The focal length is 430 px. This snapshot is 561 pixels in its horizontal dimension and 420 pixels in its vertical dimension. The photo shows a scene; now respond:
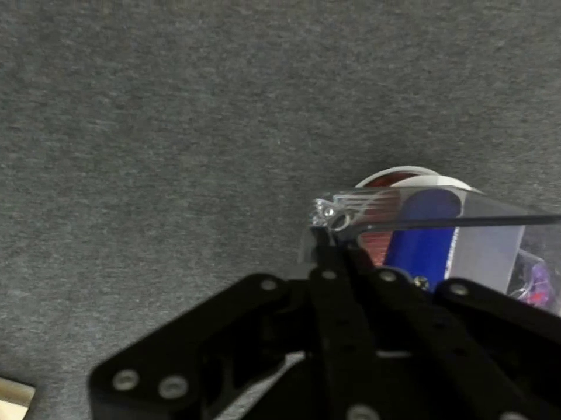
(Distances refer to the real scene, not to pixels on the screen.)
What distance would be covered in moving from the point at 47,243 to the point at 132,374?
0.18 metres

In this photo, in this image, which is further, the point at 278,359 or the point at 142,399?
the point at 278,359

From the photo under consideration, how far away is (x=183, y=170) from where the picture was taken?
0.24m

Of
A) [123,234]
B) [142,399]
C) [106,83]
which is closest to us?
[142,399]

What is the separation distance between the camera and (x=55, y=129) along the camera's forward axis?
0.704ft

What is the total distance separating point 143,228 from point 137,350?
0.16 m

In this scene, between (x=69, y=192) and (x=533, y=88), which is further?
(x=533, y=88)

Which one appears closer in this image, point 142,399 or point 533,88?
point 142,399

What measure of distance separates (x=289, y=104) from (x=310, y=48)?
32 mm

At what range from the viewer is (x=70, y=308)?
24.6 centimetres

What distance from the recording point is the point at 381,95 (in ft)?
0.83

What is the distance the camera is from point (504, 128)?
0.913 ft

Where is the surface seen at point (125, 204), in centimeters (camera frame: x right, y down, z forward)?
(-8.6, -0.3, 23.5)

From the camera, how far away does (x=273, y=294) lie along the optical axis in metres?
0.12

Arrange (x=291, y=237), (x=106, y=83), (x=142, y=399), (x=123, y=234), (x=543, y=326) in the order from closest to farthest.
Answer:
(x=142, y=399) → (x=543, y=326) → (x=106, y=83) → (x=123, y=234) → (x=291, y=237)

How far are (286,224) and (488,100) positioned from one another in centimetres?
14.5

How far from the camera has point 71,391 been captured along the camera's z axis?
0.26m

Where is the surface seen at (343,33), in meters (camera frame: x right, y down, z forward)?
(0.034, -0.096, 0.236)

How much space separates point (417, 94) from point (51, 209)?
217mm

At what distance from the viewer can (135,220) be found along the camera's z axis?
0.783ft

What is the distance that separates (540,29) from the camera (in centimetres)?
26.3

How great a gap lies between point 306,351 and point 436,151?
0.19 m

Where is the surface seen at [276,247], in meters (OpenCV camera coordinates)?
(-0.003, 0.023, 0.265)
